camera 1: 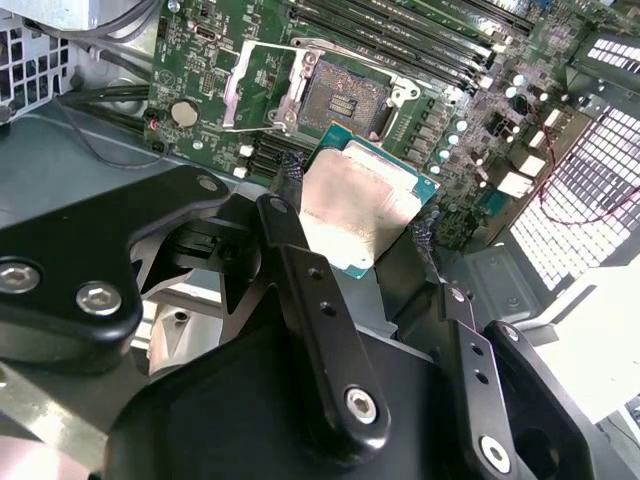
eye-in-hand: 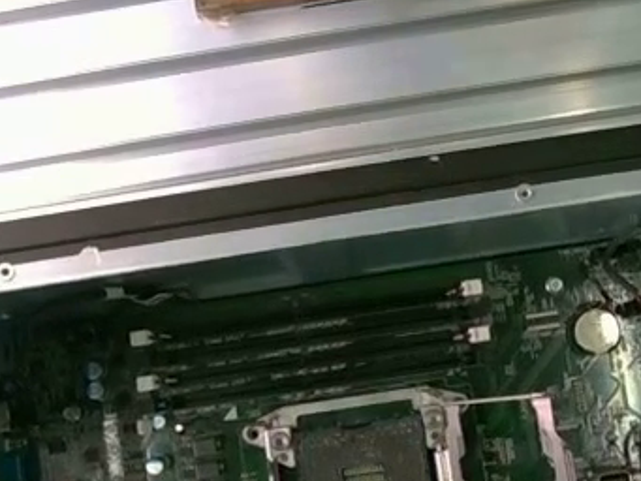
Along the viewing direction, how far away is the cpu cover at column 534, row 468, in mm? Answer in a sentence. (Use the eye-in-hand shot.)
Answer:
It's roughly 322 mm from the lens.
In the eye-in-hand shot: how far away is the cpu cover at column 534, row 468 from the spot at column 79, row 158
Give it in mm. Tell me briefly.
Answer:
About 263 mm, straight-line.
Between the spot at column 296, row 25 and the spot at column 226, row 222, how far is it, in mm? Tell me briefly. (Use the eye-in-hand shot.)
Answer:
roughly 214 mm
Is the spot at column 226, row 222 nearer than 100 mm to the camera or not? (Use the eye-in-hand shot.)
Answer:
no
